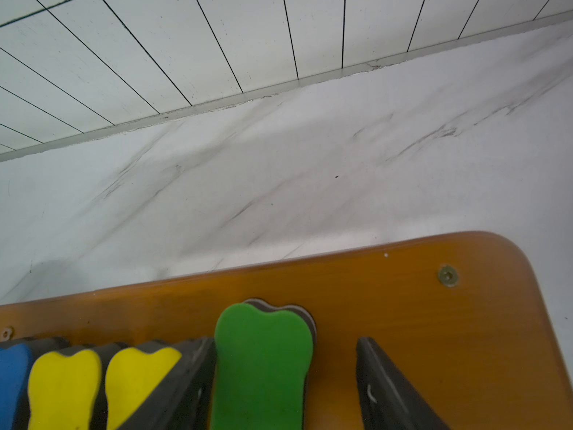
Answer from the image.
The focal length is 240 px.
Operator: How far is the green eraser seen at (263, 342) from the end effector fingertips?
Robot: 1.2 centimetres
